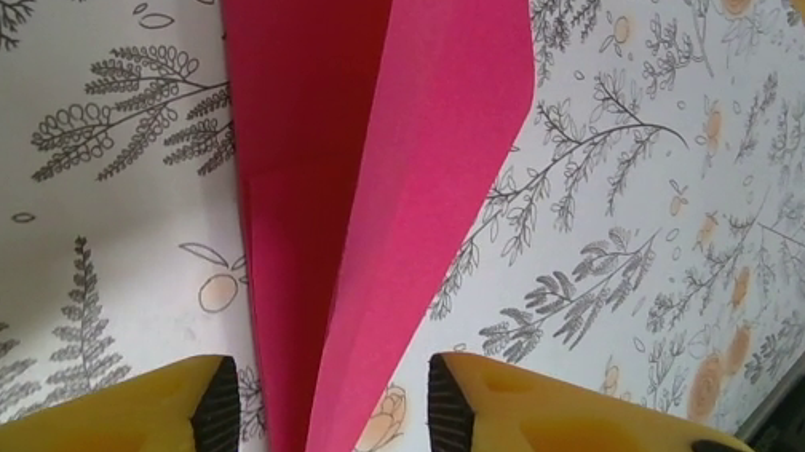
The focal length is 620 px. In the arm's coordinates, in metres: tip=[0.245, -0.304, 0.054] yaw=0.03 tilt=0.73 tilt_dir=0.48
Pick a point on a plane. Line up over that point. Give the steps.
Plane: at (348, 56)
Going straight down, the gripper lands at: (209, 303)
Gap right in the picture ≈ 0.033 m
Gap up in the picture ≈ 0.048 m
Picture right, in the arm's axes = (cos(yaw), sin(yaw)) = (cos(0.03), sin(0.03)) = (1.000, 0.030)
Picture up, in the arm's axes = (-sin(yaw), cos(yaw)) = (-0.030, 1.000)
Move = gap right × picture right + gap up × picture up = 0.033 × (1.000, 0.030) + 0.048 × (-0.030, 1.000) = (0.032, 0.049) m
Target = tip + move = (0.245, -0.304) + (0.032, 0.049) = (0.277, -0.255) m
Length of the move = √(0.032² + 0.049²) = 0.059 m
Lined up to begin with (within 0.02 m)? 0.059 ≥ 0.02, so no
